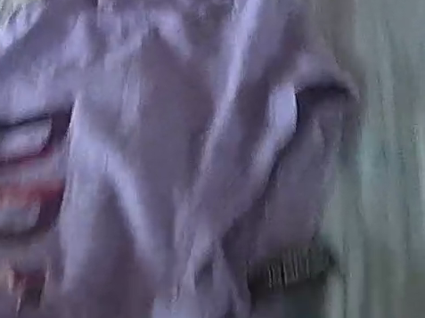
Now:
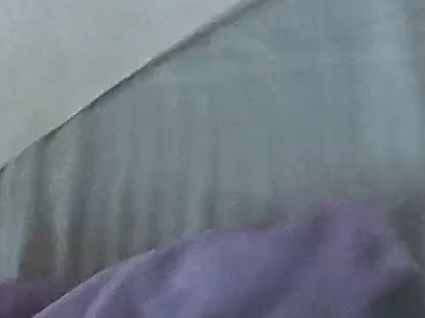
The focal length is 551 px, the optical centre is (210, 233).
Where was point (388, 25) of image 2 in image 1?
out of view
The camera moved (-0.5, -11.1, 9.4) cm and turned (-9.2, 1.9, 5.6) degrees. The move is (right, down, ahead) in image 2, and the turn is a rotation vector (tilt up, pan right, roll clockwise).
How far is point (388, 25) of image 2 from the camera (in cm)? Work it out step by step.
Match in image 1: out of view, so can't triangulate
Depth by eye ≈ 15.4 cm
